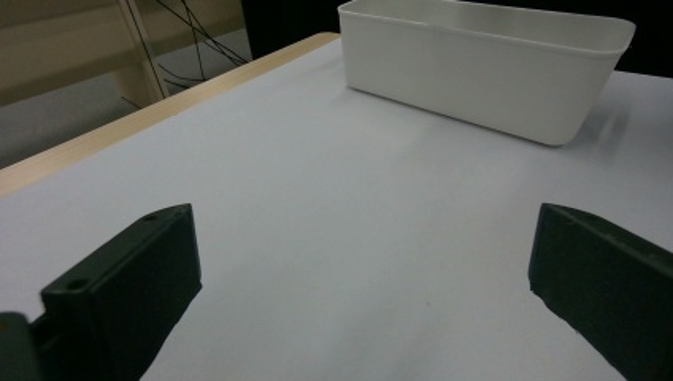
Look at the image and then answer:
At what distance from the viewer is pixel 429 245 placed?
0.253 meters

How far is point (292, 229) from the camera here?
0.268 metres

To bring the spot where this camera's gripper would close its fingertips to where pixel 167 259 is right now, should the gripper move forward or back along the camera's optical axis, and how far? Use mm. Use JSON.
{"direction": "back", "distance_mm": 40}

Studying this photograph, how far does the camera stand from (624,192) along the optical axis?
0.290 metres

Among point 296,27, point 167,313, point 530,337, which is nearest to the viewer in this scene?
point 167,313

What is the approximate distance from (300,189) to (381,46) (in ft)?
0.634

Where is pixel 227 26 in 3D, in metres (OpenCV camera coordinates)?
(-0.529, -0.810, 1.692)

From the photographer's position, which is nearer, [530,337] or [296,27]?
[530,337]

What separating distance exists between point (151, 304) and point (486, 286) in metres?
0.212

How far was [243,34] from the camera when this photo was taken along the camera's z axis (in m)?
1.787

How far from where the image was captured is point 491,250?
0.248 meters

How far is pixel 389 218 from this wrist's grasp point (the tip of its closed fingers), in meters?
0.166

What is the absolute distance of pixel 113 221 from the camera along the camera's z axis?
279mm

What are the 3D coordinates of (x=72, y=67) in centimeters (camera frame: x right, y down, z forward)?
(-103.9, -48.4, 134.7)

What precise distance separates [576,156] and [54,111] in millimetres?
2360

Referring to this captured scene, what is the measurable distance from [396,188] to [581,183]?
16.4 centimetres

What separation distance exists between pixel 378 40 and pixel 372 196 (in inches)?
7.44

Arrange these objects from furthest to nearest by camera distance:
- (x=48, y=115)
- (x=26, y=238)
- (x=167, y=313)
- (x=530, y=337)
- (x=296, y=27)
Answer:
(x=48, y=115) > (x=296, y=27) > (x=26, y=238) > (x=530, y=337) > (x=167, y=313)

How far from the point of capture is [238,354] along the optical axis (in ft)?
0.640

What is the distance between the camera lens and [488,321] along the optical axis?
0.677 ft

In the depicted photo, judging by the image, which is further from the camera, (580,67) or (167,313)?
(580,67)

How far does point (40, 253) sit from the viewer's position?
0.256 meters

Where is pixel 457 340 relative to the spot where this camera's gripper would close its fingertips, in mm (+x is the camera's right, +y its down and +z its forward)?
(61, 81, 86)

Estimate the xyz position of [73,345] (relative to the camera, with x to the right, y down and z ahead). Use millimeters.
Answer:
(-42, 25, 54)

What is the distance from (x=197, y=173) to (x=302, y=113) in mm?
145

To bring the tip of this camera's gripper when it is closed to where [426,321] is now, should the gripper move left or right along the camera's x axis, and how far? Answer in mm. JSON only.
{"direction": "right", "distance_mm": 45}
